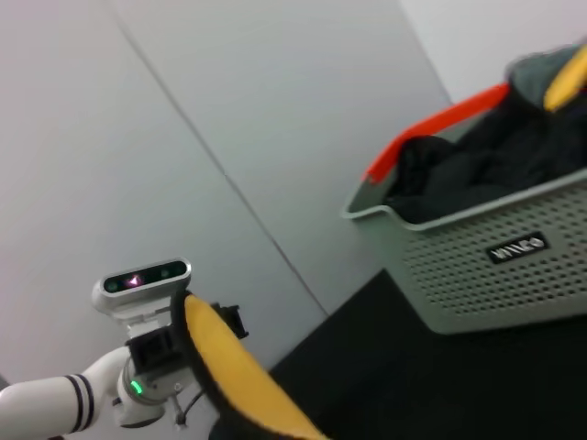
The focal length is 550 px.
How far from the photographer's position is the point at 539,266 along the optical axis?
534mm

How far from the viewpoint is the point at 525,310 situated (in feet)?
1.877

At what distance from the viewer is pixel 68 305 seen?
31.43 inches

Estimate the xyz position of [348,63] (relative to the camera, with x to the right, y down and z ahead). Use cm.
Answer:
(7.9, -25.7, 90.6)

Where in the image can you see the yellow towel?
(238,381)

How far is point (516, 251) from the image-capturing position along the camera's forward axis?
0.535m

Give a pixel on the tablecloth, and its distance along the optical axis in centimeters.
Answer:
[431, 366], 63.1 centimeters

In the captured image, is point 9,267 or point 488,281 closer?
point 488,281

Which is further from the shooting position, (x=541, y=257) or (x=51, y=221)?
(x=51, y=221)

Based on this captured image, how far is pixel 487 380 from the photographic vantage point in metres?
0.560

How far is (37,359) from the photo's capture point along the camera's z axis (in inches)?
31.14

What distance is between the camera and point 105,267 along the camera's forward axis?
811 millimetres

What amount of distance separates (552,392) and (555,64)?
0.360 m

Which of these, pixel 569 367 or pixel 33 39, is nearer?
pixel 569 367

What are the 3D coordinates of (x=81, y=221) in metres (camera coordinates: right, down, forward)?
(-0.310, 0.000, 0.794)

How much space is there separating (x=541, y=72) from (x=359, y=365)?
0.417 m

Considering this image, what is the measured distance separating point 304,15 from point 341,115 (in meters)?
0.166

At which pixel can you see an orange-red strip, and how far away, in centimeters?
(440, 120), 77.9 centimeters

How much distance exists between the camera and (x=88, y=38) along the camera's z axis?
774mm

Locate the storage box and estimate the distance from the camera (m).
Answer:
[495,267], 0.557 m

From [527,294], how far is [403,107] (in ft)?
1.548
